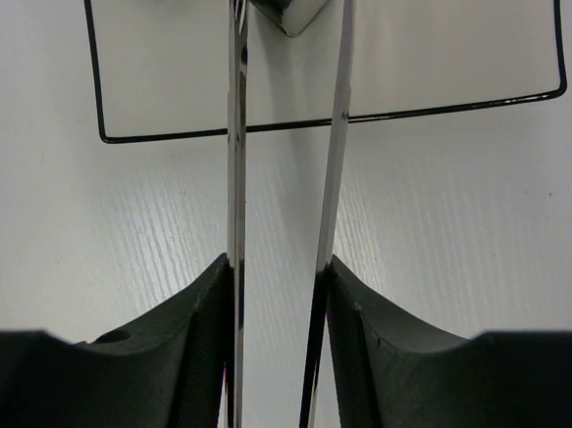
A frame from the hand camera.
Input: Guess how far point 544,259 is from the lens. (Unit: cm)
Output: 21.0
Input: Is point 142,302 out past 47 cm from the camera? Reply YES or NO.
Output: NO
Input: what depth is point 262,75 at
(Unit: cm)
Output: 19.1
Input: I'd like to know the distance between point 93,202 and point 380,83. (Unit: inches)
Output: 6.4
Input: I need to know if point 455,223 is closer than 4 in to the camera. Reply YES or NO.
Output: NO
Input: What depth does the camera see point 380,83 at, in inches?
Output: 7.6
